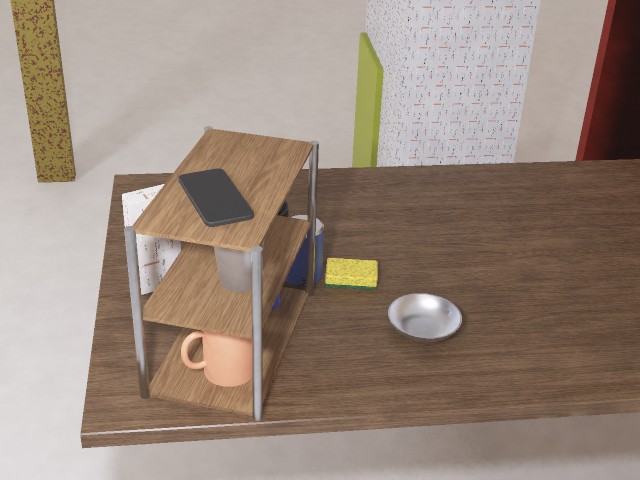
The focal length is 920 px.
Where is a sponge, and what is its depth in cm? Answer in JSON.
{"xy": [351, 274], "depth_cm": 164.3}
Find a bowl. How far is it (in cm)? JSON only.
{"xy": [424, 317], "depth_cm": 157.9}
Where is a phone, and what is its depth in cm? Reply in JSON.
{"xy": [215, 197], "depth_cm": 129.7}
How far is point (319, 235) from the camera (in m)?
1.604
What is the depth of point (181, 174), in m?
1.367
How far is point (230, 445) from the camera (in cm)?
220.6
